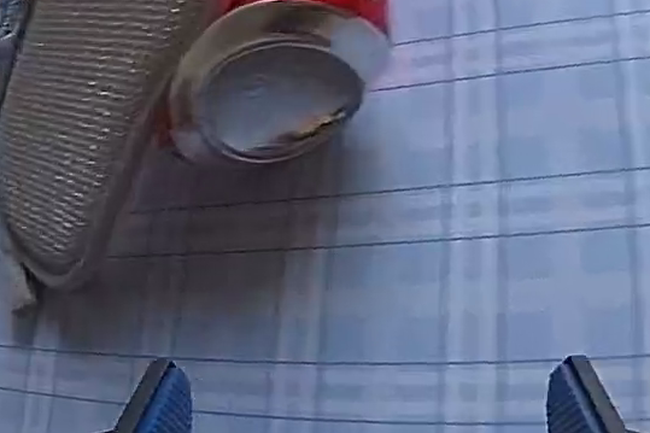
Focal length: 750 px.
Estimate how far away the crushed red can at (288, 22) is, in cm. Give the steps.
Physical span ~ 4.4 cm
Edges: (233, 5), (388, 53)
Span in pixels = sqrt((388 - 233)**2 + (53 - 5)**2) = 162 px
Depth = focal length * physical span / span in pixels = 750 * 4.4 / 162 = 20.4 cm
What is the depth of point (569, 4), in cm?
21.8
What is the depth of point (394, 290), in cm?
20.4
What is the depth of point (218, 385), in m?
0.213
